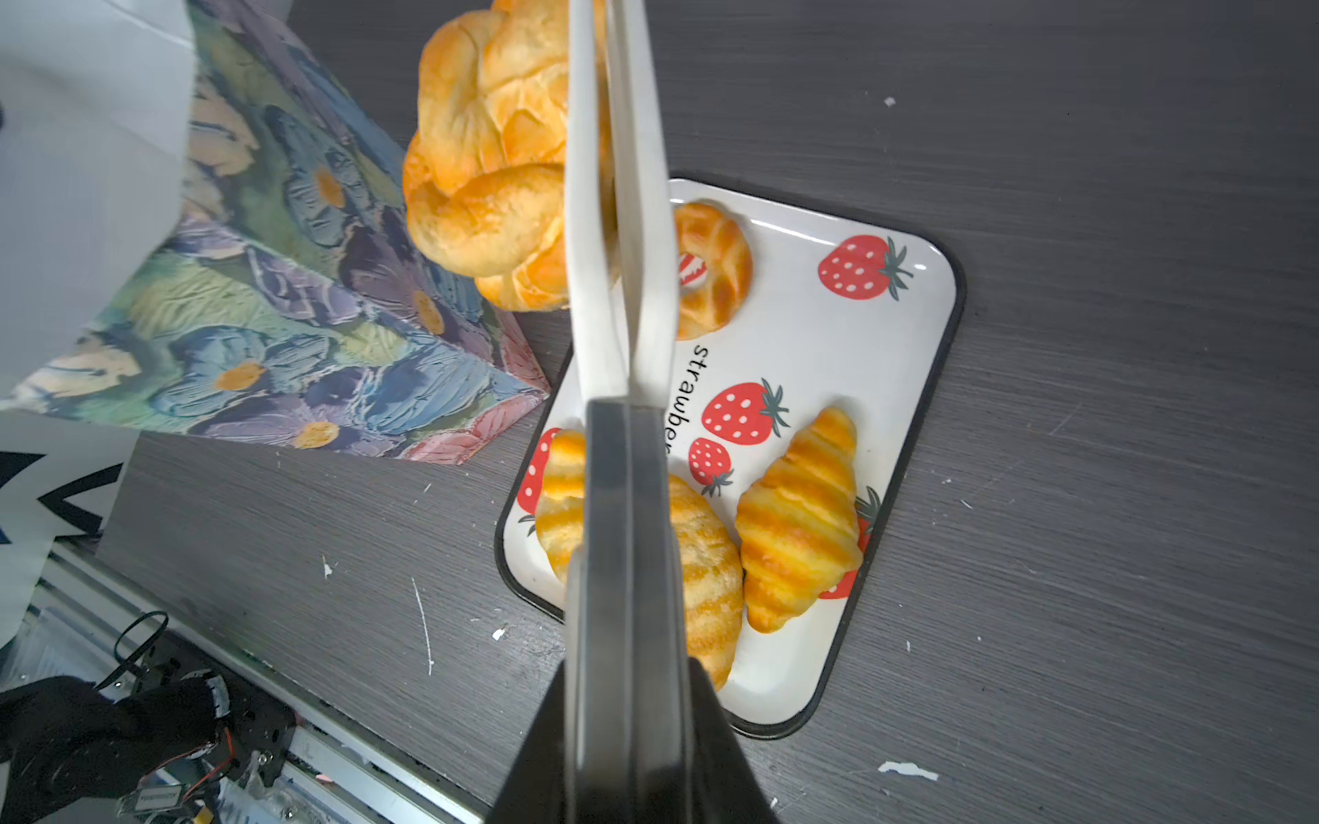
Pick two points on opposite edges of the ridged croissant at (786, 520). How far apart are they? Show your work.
True span ≈ 7.7 cm
Endpoints: (735, 523), (856, 517)
Apparent span = √((856 − 735)² + (523 − 517)²) = 121 px
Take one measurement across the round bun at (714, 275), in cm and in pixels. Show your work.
True span ≈ 9.5 cm
Endpoints: (713, 205), (715, 330)
Apparent span = √((715 − 713)² + (330 − 205)²) = 125 px
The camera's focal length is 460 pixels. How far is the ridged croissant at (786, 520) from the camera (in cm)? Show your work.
Distance from the camera = focal length × true span / apparent span = 460 × 7.7 / 121 = 29.3 cm
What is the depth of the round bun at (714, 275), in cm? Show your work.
Distance from the camera = focal length × true span / apparent span = 460 × 9.5 / 125 = 35.0 cm
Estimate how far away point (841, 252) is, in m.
0.357
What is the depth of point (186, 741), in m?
0.398
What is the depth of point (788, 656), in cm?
32.1
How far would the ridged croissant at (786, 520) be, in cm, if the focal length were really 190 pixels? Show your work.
Distance from the camera = focal length × true span / apparent span = 190 × 7.7 / 121 = 12.1 cm
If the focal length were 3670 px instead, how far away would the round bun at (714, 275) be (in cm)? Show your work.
Distance from the camera = focal length × true span / apparent span = 3670 × 9.5 / 125 = 278.9 cm
